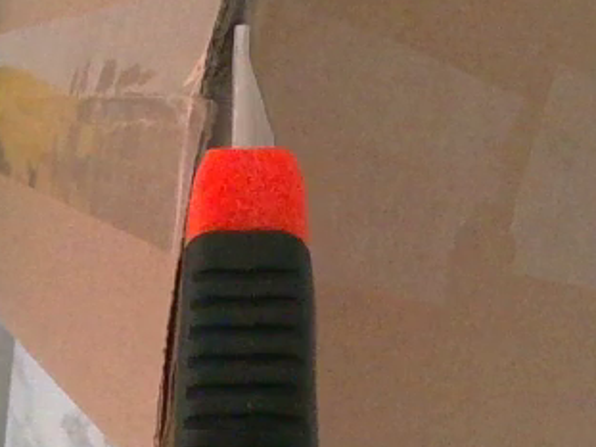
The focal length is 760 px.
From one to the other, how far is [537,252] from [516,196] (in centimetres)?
1.6

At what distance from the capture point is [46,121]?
0.637 ft

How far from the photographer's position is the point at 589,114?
174mm

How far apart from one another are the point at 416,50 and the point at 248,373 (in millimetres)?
88

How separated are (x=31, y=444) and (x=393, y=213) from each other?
2.059 ft

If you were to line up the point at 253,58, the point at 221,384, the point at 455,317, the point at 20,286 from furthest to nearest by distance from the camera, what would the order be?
1. the point at 20,286
2. the point at 455,317
3. the point at 253,58
4. the point at 221,384

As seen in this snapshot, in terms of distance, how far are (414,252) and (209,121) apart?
0.050m

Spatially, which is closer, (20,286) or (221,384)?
(221,384)

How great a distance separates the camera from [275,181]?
79 mm

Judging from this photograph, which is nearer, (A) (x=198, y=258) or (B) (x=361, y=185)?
(A) (x=198, y=258)

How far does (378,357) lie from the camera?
0.495ft

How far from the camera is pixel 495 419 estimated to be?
17.5cm

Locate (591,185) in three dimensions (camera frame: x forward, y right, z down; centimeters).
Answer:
(17.9, 6.6, -0.8)

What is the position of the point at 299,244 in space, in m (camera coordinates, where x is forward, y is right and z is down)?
(0.077, 0.000, 0.002)

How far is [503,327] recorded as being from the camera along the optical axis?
0.170 m

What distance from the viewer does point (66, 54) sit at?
0.185m

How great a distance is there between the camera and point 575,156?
0.571 feet

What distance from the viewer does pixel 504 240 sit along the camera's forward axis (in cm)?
16.4

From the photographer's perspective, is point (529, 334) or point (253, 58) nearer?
point (253, 58)

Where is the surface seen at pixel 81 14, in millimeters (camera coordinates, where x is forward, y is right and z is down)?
(179, -51, -49)

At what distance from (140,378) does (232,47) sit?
6.1cm

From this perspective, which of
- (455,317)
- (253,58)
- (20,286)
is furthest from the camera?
(20,286)

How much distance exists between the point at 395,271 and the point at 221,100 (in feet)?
0.161
